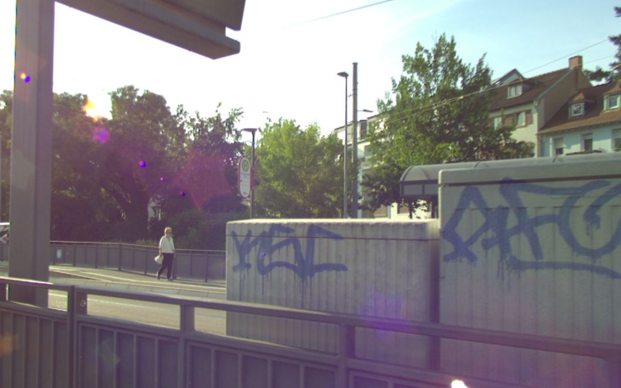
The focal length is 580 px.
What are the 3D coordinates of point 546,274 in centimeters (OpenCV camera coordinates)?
(480, 164, 1278)

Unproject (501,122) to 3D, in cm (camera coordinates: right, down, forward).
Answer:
(1654, -608, 5469)

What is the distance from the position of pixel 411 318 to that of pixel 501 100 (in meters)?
48.0

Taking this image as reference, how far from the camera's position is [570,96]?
175ft

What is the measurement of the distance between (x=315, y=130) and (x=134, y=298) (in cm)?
2018

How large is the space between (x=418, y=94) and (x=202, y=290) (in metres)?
35.6

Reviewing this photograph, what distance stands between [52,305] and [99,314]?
78.6 inches

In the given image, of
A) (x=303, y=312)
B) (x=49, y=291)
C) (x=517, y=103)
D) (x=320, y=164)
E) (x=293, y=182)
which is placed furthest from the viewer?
(x=517, y=103)

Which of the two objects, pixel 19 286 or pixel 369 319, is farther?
pixel 19 286

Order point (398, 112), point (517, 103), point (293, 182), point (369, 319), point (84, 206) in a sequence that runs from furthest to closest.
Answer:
point (517, 103) → point (398, 112) → point (84, 206) → point (293, 182) → point (369, 319)

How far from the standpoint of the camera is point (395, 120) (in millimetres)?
46385

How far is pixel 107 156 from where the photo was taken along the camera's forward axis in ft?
124

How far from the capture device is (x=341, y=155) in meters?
31.9

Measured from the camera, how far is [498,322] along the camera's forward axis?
405 inches

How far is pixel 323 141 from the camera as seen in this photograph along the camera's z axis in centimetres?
3354

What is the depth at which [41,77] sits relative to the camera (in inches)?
118

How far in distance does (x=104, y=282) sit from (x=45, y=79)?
1434 centimetres

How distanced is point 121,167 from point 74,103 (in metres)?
5.53

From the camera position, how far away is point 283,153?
108 ft

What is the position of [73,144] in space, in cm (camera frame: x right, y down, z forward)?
(-1509, -313, 3519)

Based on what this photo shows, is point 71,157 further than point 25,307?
Yes

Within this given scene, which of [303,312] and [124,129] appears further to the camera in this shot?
[124,129]

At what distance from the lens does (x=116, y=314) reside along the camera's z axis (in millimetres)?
10575
